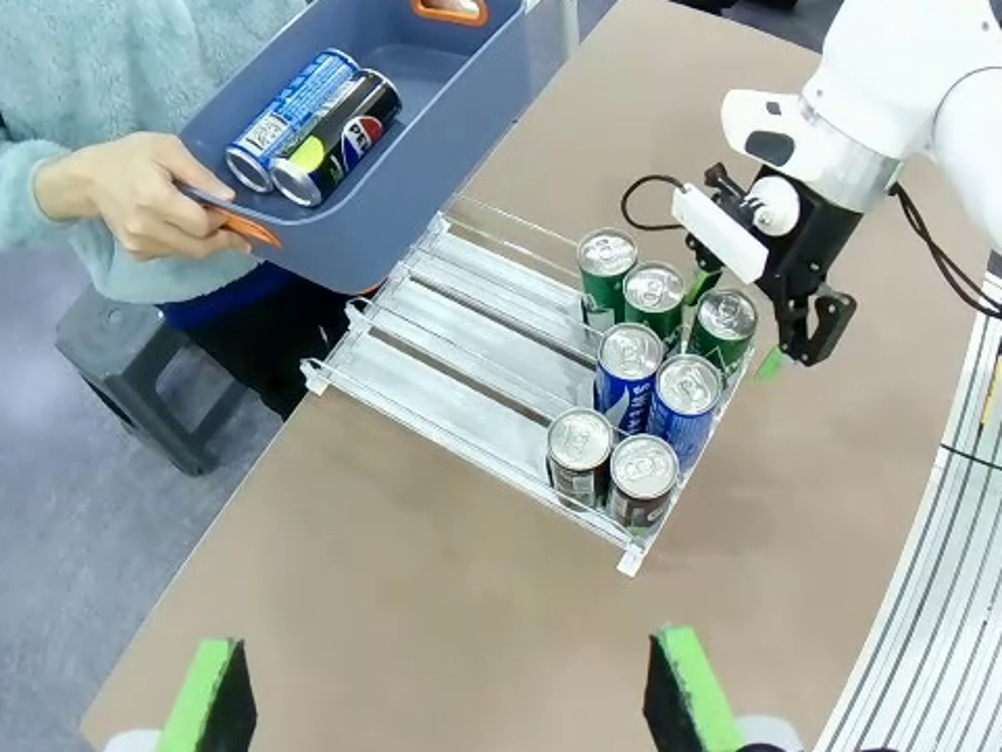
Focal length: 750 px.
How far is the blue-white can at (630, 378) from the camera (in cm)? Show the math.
Physical size ≈ 4.6 cm
Edge pixels: (596, 371), (653, 384)
Size in the image = sqrt((653 - 596)^2 + (384 - 371)^2) = 58 px
Depth = focal length * physical size / size in the image = 750 * 4.6 / 58 = 59.5 cm
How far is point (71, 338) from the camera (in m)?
1.48
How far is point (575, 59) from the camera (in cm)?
91.4
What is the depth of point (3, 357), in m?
2.06
